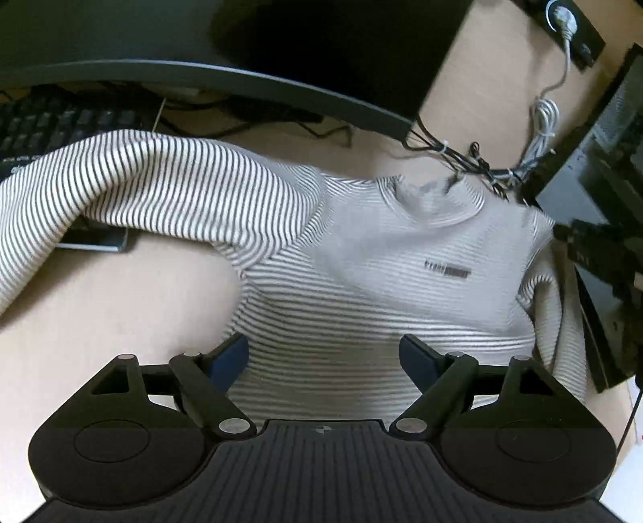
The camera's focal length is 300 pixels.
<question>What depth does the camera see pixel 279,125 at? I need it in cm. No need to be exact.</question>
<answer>33 centimetres</answer>
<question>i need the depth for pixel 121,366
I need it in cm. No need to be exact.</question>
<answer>8 centimetres</answer>
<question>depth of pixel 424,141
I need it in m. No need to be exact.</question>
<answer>0.40 metres</answer>
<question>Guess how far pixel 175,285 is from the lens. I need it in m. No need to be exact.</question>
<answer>0.18 metres</answer>
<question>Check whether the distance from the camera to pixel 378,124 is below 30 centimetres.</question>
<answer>yep</answer>
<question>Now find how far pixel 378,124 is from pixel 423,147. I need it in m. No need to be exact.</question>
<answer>0.24 metres</answer>
